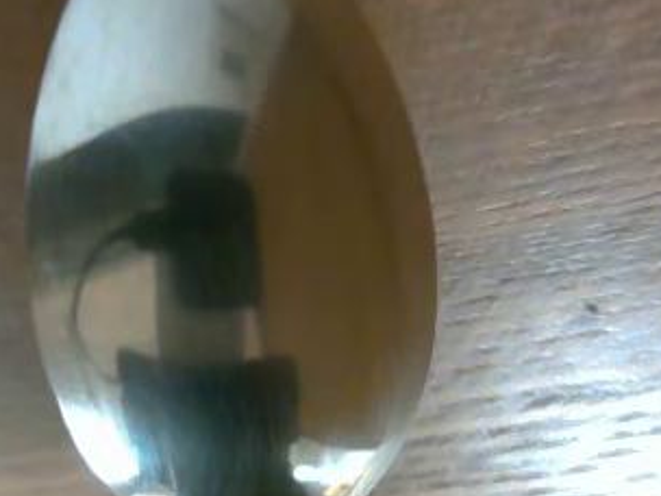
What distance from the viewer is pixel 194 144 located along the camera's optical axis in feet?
0.260

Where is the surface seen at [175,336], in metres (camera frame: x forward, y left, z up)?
(0.084, 0.019, -0.011)

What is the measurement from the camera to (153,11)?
76 millimetres

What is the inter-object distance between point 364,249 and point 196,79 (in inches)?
1.08

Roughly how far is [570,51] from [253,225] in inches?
1.57

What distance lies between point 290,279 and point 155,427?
0.085 ft

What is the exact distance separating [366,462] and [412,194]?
35 millimetres

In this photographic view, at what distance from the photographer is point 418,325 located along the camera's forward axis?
9.1cm

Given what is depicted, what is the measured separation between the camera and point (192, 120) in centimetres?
7.9

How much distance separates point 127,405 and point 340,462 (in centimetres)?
2.9

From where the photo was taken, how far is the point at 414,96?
0.083 metres

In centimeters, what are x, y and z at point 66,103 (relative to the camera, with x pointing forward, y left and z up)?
(7.9, 3.0, 1.6)

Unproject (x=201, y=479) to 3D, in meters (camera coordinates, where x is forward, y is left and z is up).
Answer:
(0.088, 0.017, -0.030)

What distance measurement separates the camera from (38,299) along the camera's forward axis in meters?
0.085

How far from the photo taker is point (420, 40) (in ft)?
0.266

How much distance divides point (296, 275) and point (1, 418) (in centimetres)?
5.0

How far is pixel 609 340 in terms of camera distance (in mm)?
94

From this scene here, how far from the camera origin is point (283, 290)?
0.084m
